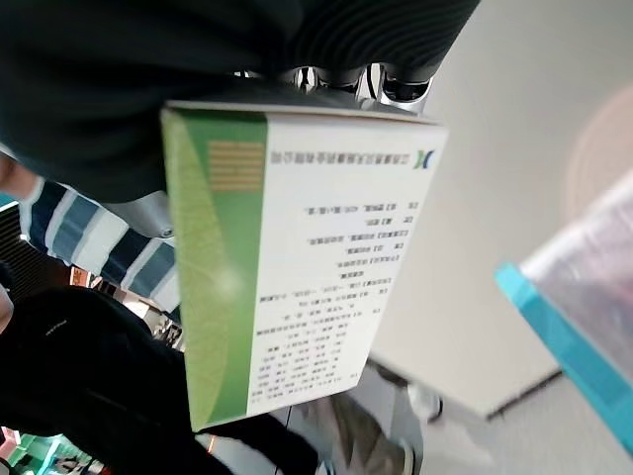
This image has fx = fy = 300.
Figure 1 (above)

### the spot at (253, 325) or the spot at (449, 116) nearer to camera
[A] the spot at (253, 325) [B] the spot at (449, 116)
[A] the spot at (253, 325)

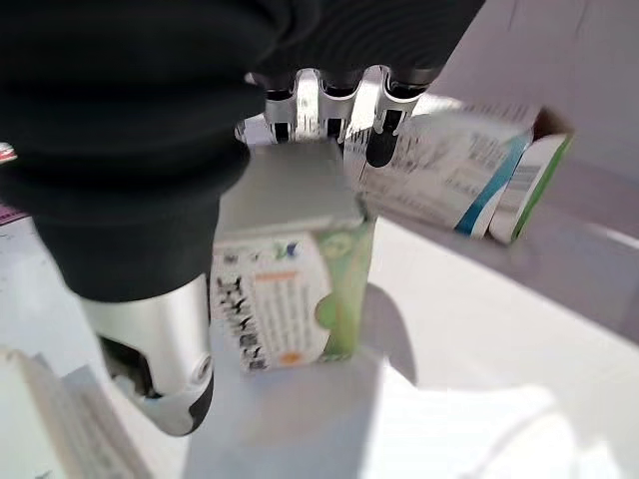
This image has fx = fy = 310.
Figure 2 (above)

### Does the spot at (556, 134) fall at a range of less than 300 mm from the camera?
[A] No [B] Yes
[B] Yes

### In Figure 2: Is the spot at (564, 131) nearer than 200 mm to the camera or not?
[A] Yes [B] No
[A] Yes

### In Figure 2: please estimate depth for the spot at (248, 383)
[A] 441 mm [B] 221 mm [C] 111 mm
[C] 111 mm

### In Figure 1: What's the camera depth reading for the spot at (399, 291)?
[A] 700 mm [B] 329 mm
[A] 700 mm

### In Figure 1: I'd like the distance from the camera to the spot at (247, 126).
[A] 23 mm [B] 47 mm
[B] 47 mm

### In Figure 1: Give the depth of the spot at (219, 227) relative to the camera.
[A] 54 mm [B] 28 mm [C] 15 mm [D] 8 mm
[A] 54 mm

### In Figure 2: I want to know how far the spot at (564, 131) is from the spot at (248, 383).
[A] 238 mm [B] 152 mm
[B] 152 mm

